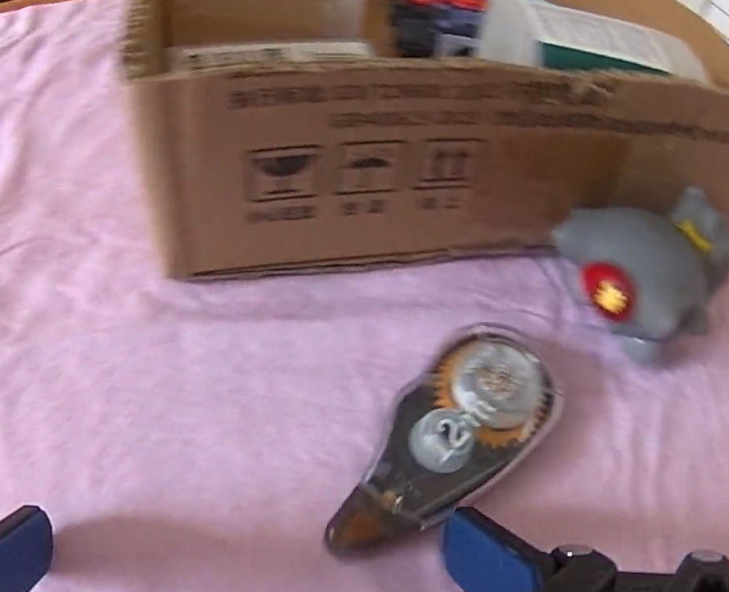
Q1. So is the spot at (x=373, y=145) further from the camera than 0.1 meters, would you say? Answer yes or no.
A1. yes

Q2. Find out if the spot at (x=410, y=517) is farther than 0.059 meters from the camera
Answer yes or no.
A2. yes

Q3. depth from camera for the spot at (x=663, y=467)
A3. 0.176 meters

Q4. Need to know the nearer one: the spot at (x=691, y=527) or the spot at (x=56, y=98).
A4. the spot at (x=691, y=527)

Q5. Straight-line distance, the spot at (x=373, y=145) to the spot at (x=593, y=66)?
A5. 0.089 meters

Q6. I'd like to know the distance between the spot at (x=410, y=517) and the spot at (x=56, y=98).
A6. 0.241 meters

